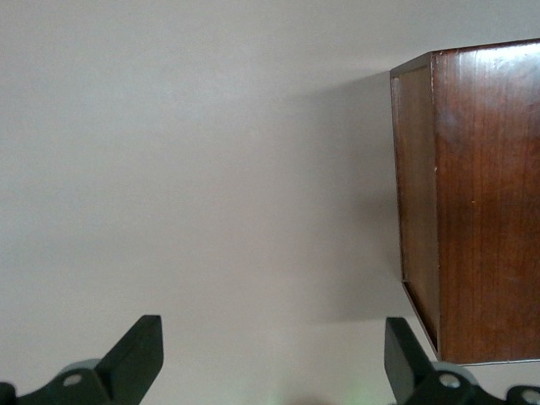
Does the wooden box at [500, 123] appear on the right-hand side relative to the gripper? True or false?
true
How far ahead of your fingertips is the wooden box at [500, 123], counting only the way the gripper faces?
214 mm
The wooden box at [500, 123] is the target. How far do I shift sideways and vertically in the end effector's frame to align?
right 207 mm and up 113 mm
